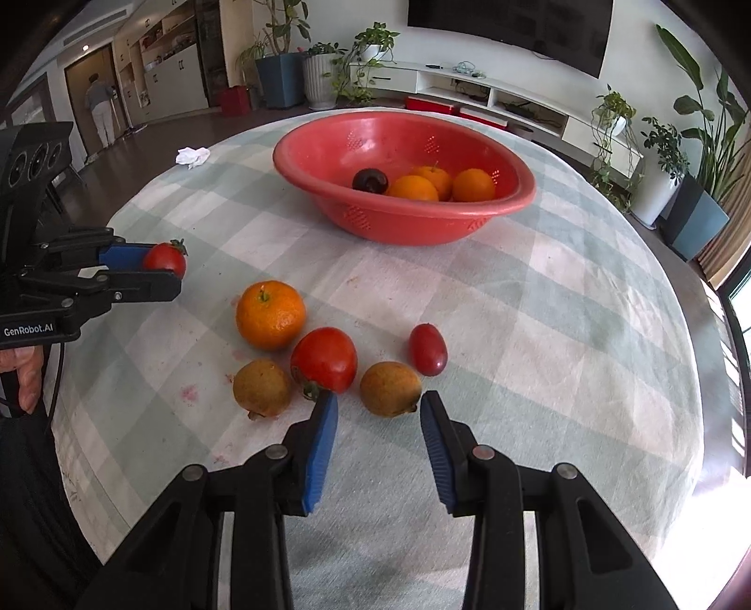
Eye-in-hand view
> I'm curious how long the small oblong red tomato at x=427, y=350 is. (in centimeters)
around 2.7 cm
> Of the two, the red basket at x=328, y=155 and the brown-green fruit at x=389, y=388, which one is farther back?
the red basket
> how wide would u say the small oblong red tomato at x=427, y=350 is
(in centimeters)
around 1.9 cm
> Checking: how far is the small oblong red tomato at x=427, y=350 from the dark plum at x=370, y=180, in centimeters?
around 15.2 cm
